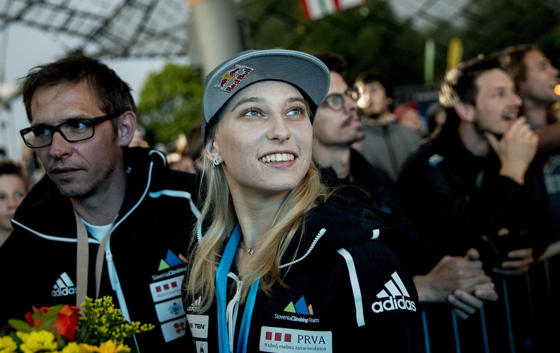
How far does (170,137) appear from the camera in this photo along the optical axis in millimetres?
35299

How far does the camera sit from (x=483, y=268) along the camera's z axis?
8.92 ft

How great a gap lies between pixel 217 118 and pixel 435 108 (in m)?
7.60

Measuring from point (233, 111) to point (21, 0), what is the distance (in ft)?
101

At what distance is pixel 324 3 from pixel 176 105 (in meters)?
30.3

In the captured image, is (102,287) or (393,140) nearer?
(102,287)

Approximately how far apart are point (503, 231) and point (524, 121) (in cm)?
102

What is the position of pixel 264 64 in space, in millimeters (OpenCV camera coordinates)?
(-64, -454, 2040)

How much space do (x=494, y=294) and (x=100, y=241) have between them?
2.04m

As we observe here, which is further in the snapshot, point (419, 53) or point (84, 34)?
point (419, 53)

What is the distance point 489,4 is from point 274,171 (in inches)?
1868

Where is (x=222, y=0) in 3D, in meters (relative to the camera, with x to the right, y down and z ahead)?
(-0.75, -2.28, 6.54)

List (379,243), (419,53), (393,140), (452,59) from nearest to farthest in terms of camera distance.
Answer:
(379,243)
(393,140)
(452,59)
(419,53)

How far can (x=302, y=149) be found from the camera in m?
2.10

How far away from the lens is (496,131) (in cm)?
352

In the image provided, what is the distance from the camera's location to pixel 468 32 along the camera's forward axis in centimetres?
4774

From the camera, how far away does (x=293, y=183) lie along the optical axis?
2043 mm

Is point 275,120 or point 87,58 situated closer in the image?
point 275,120

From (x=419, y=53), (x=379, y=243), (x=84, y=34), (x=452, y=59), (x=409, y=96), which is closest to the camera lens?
(x=379, y=243)

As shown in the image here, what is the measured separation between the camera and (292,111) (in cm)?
214

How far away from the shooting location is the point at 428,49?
44460 millimetres

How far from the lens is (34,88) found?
2.77m

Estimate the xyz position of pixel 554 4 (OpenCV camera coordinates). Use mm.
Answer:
(25089, -15737, 46131)
